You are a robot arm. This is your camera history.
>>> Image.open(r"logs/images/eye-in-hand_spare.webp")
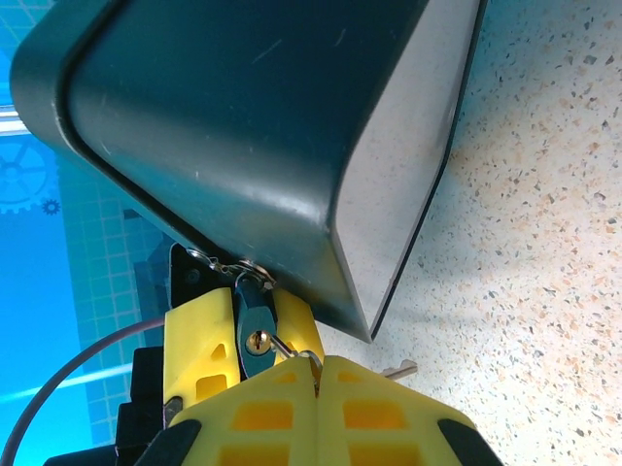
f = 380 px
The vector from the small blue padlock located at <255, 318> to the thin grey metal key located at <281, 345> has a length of 0.013 metres.
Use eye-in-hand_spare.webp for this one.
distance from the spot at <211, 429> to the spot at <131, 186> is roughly 0.074 metres
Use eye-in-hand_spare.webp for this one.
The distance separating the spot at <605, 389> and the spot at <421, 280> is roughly 0.139 metres.
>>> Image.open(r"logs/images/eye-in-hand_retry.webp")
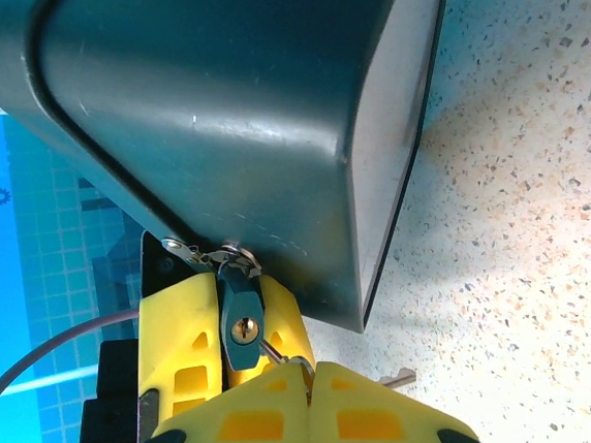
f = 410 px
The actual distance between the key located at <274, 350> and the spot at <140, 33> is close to 0.095 metres.
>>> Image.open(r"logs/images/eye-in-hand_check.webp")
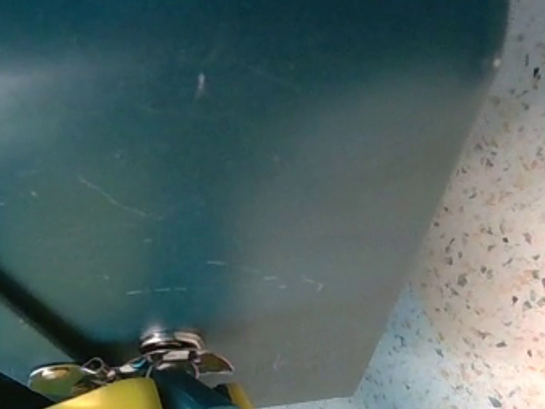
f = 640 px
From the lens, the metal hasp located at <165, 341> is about 0.110 metres away.
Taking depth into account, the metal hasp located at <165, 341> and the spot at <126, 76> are 0.065 metres apart.
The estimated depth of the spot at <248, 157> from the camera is 0.067 metres.
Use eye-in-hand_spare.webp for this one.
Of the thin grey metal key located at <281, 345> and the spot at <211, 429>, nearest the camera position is the spot at <211, 429>.
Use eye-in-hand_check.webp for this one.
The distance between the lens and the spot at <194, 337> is 0.111 metres.
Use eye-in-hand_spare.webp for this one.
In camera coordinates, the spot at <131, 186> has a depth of 0.108 metres.
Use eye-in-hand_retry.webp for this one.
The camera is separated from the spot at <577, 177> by 0.150 metres.
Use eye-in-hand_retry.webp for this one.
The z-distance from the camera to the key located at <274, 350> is 0.128 metres.
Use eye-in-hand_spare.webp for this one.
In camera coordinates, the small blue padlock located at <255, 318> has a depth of 0.120 metres.
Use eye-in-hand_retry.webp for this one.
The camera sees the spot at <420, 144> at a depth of 0.242 metres.
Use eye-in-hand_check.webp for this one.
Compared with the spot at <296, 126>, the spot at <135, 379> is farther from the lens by 0.044 metres.
